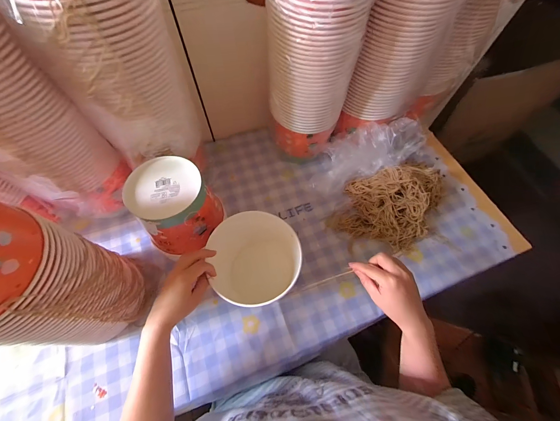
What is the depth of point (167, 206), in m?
0.414
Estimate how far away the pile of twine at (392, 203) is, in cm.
58.5
